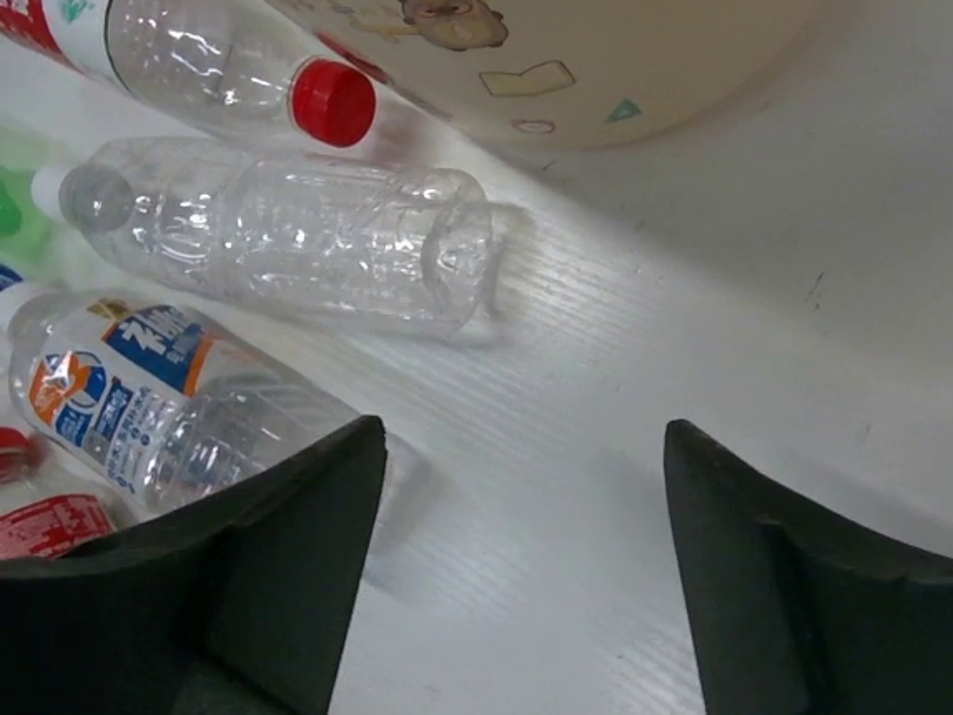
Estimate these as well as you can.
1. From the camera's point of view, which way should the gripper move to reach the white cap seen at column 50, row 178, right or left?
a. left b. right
a
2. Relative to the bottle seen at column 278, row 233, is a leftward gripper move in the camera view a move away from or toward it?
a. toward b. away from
a
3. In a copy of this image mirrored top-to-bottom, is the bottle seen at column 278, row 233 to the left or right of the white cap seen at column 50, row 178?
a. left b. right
b
